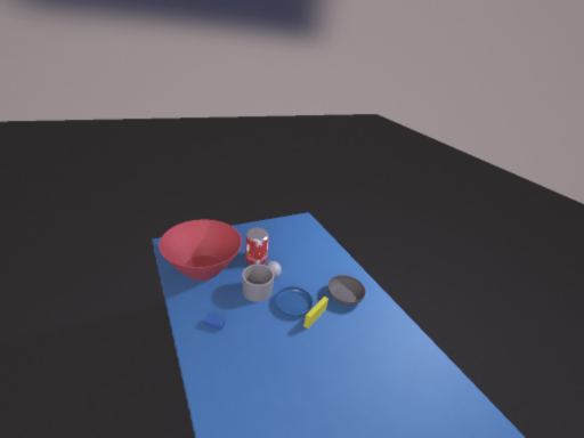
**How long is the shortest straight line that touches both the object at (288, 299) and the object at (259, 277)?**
Roughly 1.8 centimetres

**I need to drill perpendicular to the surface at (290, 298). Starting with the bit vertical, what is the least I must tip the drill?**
Roughly 1°

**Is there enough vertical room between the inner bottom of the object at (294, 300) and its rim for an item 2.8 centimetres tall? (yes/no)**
No

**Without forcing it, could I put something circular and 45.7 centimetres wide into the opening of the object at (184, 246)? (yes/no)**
No

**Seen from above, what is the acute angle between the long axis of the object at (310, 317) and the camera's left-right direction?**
Roughly 52°

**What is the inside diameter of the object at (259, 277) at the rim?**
Roughly 8.4 centimetres

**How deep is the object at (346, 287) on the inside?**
Roughly 3.2 centimetres

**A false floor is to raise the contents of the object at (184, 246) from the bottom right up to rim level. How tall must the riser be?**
Roughly 10.4 centimetres

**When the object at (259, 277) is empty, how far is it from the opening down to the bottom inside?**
Roughly 6.4 centimetres

